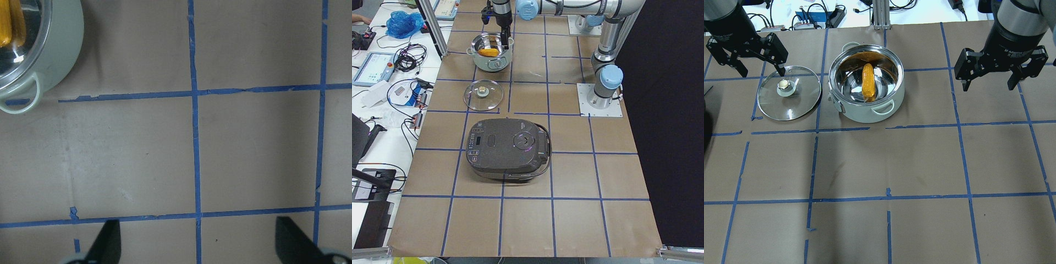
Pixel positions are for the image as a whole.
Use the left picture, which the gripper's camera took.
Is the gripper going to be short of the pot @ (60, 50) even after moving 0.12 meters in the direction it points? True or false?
True.

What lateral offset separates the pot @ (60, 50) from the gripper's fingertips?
Left 0.179 meters.

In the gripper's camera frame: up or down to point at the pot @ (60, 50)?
Up.

